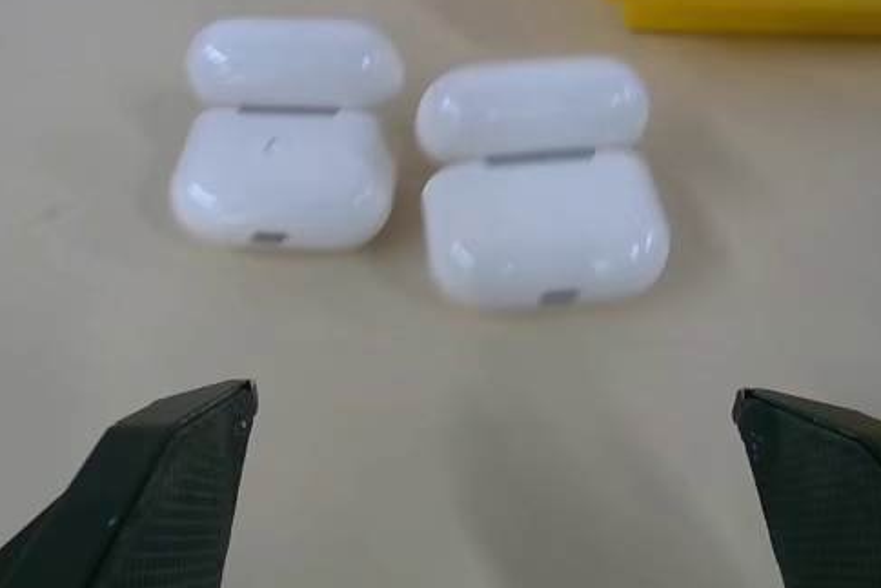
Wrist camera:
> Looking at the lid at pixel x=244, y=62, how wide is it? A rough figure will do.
2 centimeters
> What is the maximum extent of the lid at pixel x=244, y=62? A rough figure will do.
5 centimeters
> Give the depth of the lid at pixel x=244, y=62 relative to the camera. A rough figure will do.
16 centimeters
